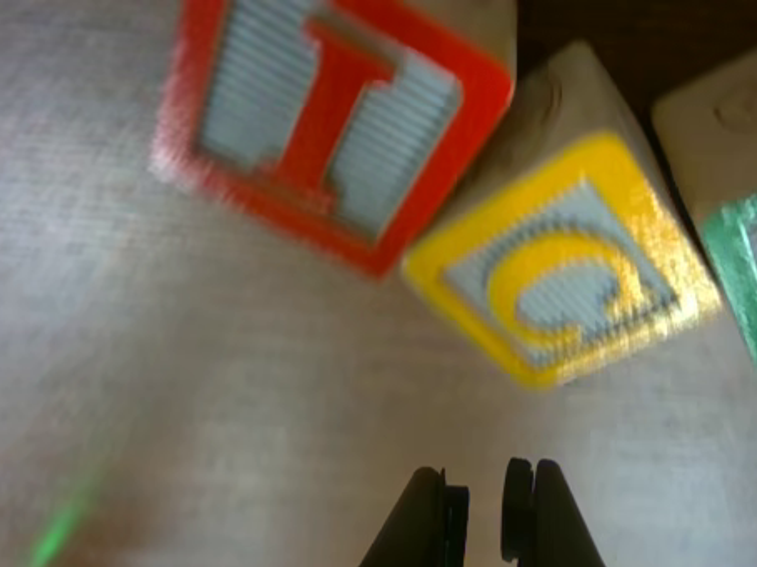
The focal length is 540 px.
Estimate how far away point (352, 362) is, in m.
0.127
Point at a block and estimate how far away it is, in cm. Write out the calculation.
Pixel: (335, 97)
Edge pixels: (157, 137), (487, 137)
Size in pixels = 487 - 157 = 330 px
Physical size ≈ 3.6 cm
Distance from the camera = focal length · physical size / size in pixels = 540 · 3.6 / 330 = 5.9 cm
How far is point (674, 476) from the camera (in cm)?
14.7
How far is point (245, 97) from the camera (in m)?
0.055
